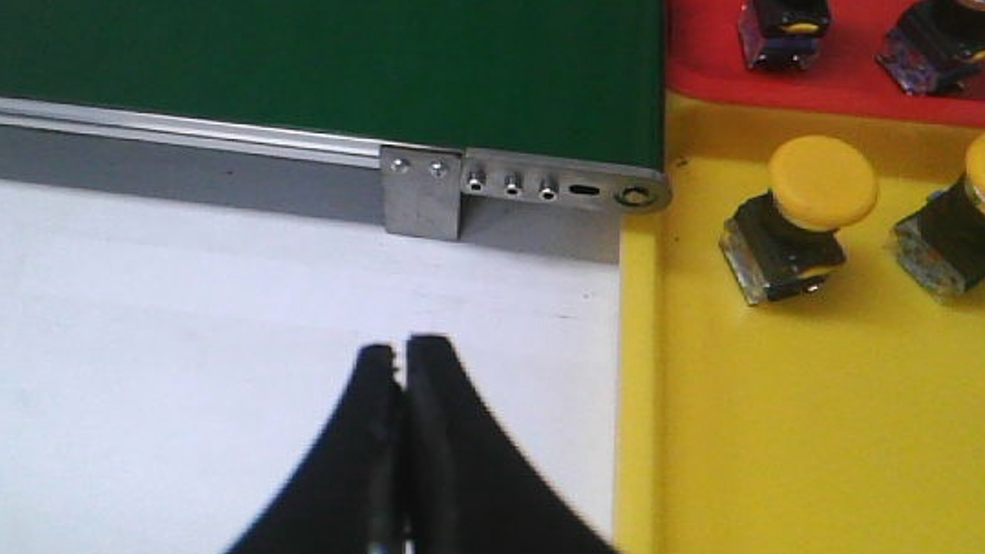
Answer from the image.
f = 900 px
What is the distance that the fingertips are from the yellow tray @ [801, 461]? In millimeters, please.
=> About 286 millimeters from the yellow tray.
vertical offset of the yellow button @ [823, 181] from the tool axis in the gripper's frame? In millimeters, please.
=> Go 49 millimeters down.
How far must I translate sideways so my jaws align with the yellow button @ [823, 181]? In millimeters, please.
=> I'd say 149 millimeters right.
